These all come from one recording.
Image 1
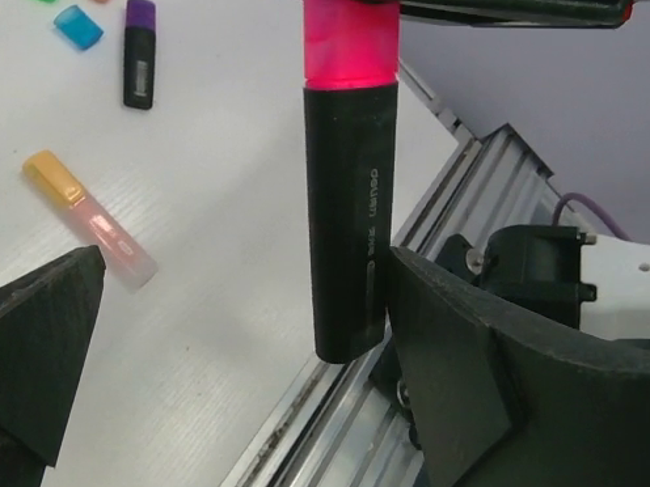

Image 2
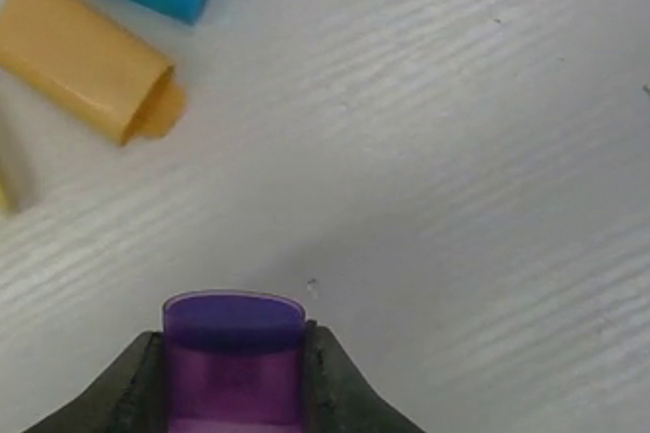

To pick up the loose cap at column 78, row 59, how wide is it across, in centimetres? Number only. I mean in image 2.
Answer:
2.3
